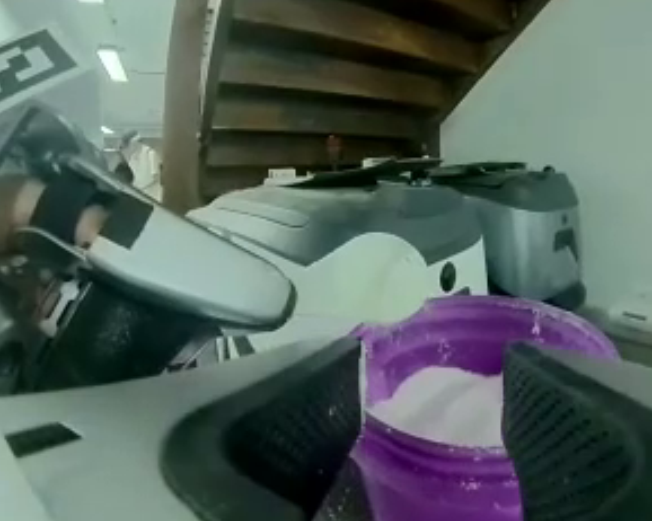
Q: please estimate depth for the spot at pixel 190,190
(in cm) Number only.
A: 148.8
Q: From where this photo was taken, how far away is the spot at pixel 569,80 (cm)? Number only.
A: 100.5
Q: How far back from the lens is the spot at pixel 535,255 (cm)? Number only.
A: 92.7
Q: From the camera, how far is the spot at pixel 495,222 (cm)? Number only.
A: 96.3
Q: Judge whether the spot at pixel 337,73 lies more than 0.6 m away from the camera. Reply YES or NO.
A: YES
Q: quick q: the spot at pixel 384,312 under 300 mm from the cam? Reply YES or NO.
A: YES
